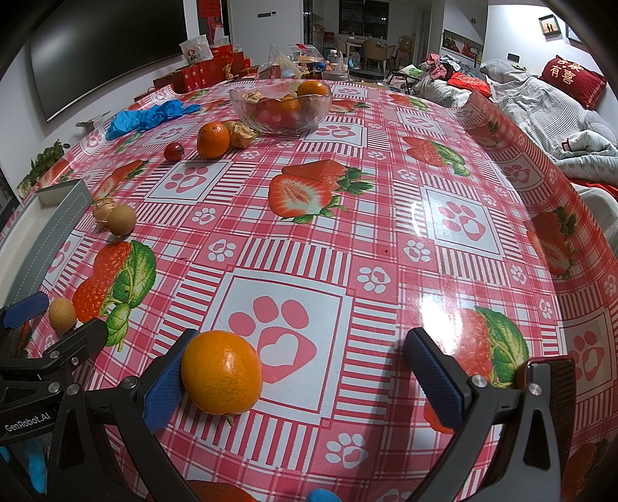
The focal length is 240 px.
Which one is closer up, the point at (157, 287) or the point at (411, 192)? point at (157, 287)
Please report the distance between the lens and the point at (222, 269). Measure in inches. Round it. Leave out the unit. 5
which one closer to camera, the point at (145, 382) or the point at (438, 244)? point at (145, 382)
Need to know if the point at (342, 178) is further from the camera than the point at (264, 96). no
